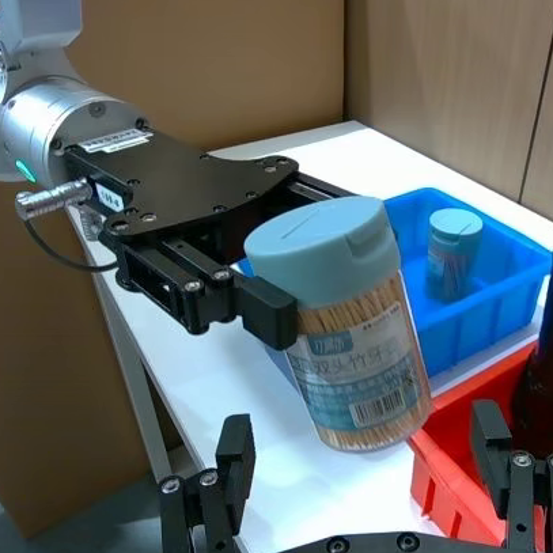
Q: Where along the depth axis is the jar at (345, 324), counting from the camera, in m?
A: Around 0.166 metres
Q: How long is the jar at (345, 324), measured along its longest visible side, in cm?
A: Around 8.7 centimetres
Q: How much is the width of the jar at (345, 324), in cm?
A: Around 4.2 centimetres
